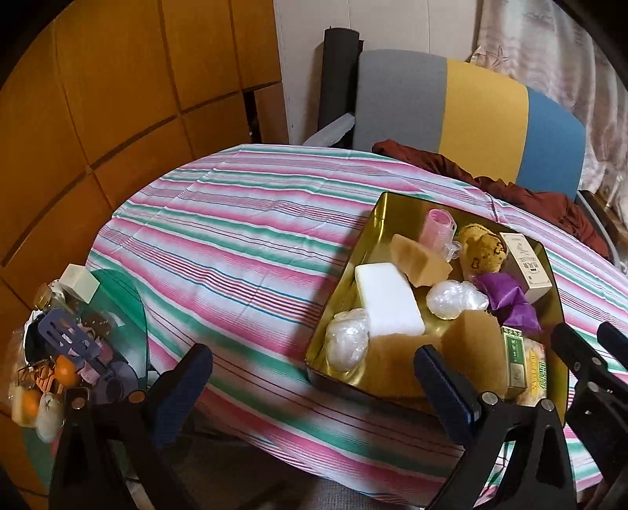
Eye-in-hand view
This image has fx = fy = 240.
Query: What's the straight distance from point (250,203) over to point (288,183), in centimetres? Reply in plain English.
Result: Between point (250,203) and point (288,183), the distance is 9.3 cm.
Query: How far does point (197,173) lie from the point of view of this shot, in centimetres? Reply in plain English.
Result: From where the picture was taken, point (197,173) is about 56.4 cm away.
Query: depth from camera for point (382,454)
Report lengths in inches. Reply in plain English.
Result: Point (382,454) sits 6.2 in from the camera.
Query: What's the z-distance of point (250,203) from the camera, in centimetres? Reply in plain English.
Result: Along the camera's viewing axis, point (250,203) is 42.6 cm out.
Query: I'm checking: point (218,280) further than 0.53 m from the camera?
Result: No.
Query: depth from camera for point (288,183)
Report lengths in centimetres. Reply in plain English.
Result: The depth of point (288,183) is 46.3 cm.
